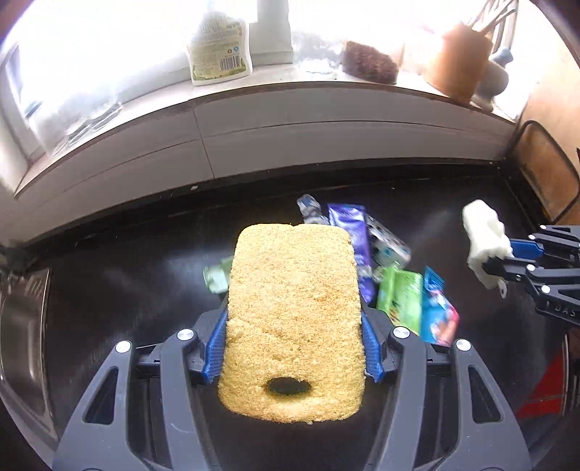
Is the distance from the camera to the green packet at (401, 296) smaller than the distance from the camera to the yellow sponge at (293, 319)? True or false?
False
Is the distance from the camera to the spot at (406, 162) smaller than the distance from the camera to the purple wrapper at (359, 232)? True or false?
False
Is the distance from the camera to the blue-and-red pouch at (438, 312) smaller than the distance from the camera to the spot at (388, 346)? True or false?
False
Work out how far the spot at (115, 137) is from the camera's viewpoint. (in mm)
About 195 millimetres
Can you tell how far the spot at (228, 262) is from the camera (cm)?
About 25.6 centimetres
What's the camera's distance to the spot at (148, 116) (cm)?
About 19.4 centimetres
